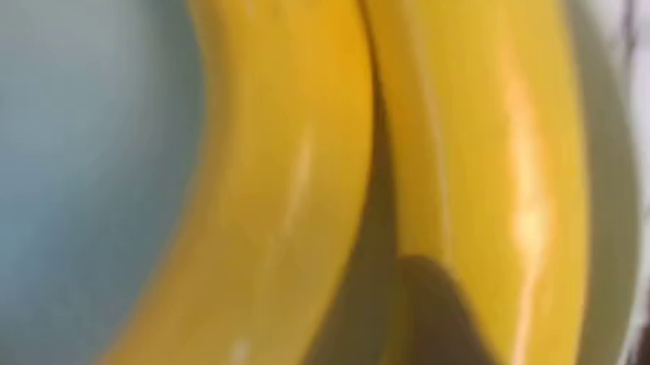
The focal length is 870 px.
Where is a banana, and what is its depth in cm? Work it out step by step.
Pixel: (471, 38)
Edge pixels: (389, 116), (576, 86)
Apparent size = √((576 − 389)² + (116 − 86)²) = 189 px
Actual size ≈ 4.0 cm
Depth = focal length × actual size ÷ apparent size = 870 × 4.0 ÷ 189 = 18.4 cm
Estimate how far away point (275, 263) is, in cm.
18.2
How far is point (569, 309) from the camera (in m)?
0.183
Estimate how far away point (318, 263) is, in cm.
18.7
